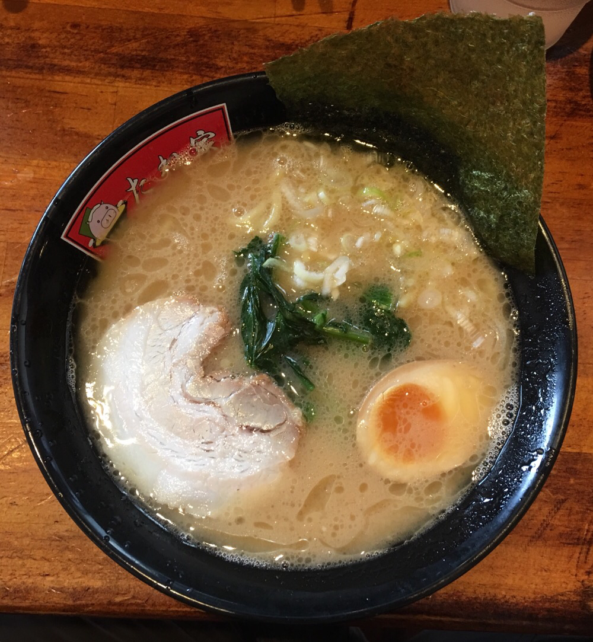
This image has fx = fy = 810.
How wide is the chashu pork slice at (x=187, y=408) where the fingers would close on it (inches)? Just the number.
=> 3.3
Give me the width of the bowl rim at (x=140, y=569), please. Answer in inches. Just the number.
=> 7.7
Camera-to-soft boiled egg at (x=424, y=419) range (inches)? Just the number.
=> 12.5
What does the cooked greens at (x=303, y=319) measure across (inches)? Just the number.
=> 2.7
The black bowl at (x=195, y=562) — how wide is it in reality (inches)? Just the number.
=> 8.0
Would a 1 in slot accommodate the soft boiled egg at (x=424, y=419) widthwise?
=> no
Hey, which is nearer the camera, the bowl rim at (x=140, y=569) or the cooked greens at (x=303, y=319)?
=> bowl rim
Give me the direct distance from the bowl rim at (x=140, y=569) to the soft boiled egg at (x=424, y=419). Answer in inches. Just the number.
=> 4.7
